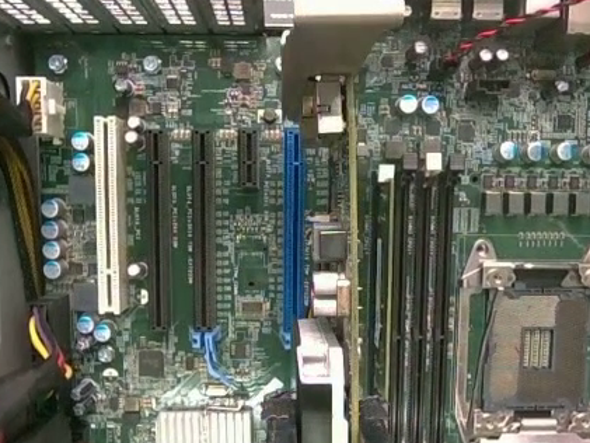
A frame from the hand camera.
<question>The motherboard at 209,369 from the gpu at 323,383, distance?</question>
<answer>11.9 centimeters</answer>
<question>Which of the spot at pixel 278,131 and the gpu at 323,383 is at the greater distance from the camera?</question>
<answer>the spot at pixel 278,131</answer>
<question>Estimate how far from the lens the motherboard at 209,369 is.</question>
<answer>23.7 centimeters</answer>
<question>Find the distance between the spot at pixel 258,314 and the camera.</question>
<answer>25.5 centimeters</answer>
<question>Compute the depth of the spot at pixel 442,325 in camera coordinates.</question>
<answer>25.6 centimeters</answer>
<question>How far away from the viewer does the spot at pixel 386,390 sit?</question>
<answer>25.6 centimeters</answer>
